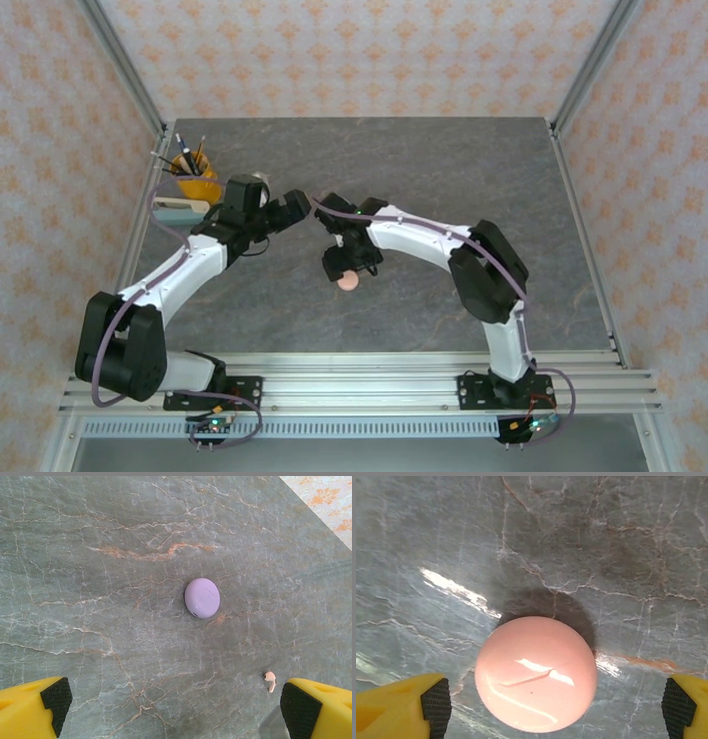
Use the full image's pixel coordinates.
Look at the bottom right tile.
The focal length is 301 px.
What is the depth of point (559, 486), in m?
0.111
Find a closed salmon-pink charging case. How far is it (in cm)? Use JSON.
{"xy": [537, 673], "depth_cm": 11.2}
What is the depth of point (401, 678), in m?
0.143
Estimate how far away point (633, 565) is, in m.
0.117
